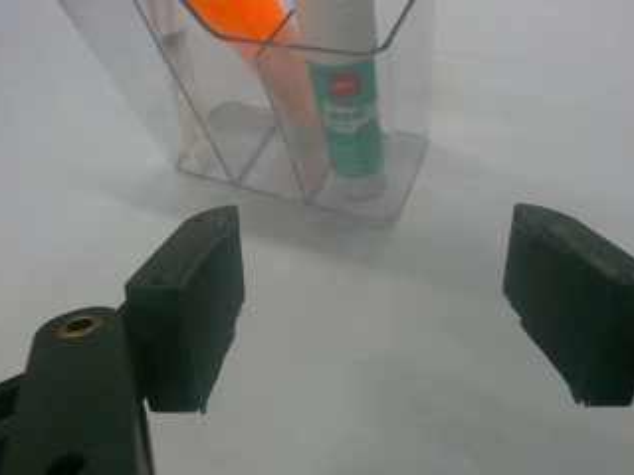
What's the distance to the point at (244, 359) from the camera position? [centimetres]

17.0 cm

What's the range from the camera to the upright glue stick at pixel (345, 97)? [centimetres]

13.7 cm

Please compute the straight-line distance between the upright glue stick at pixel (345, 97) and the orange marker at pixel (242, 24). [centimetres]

4.2 cm

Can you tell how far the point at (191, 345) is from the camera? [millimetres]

73 mm

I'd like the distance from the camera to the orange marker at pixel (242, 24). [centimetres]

14.1 cm

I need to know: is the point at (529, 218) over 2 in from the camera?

yes

